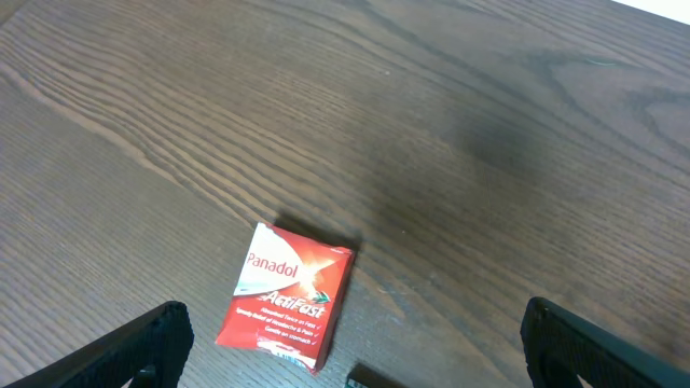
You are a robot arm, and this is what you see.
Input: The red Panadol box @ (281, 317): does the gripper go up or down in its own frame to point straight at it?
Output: down
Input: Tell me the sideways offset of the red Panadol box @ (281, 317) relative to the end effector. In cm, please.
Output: left 4.2 cm
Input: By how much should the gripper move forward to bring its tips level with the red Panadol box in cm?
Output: ~9.7 cm
